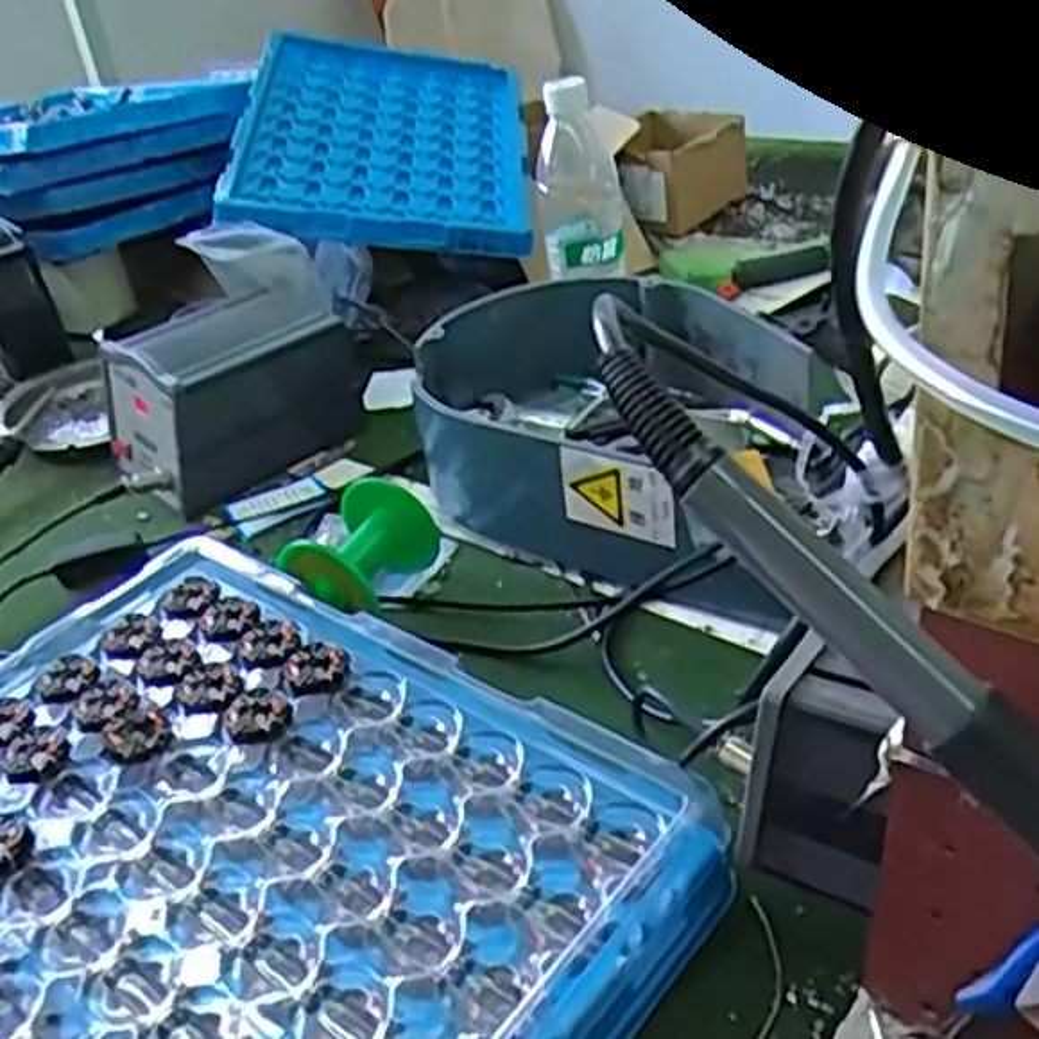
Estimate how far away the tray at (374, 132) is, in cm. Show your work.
Endpoints: (218, 180), (533, 230)
Physical size ≈ 30.7 cm
Size in the image = √((533 - 218)² + (230 - 180)²) = 319 px
Focal length ≈ 1090 px
Distance = focal length · physical size / size in the image = 1090 · 30.7 / 319 = 104.9 cm
